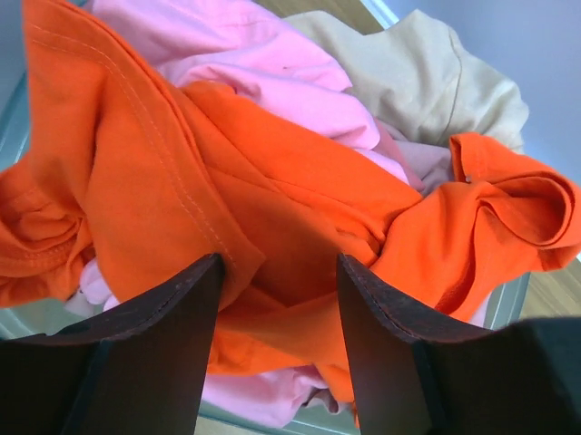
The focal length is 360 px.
Pixel column 300, row 169 sits 154 mm from the camera.
Seen from the camera, pixel column 312, row 15 lies at a depth of 225 mm.
Of pixel column 358, row 41 and pixel column 121, row 269, the one nearer the lens is pixel column 121, row 269.
Pixel column 23, row 174 lies at roughly 169 mm from the camera.
The direct distance between pixel column 300, row 169 and pixel column 23, row 174 works out to 134 mm.
The camera depth at pixel column 31, row 160 is 156 mm.
The estimated depth of pixel column 241, row 137 from the camera is 144 mm.
